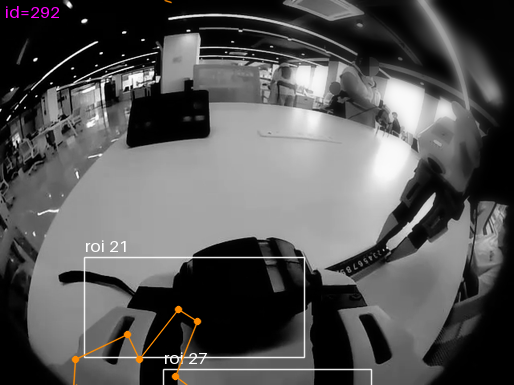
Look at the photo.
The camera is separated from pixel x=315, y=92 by 202.7in.
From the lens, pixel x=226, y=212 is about 8.8in away.
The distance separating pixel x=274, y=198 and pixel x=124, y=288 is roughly 9.0in.
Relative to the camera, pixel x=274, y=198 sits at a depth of 10.0in.
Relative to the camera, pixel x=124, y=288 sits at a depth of 4.3in.
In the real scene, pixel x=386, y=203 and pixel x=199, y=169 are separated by 15.3in, point to point.
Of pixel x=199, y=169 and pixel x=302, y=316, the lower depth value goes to pixel x=302, y=316.
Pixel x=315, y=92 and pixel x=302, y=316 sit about 268.4in from each other.
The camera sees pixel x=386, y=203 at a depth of 11.0in.
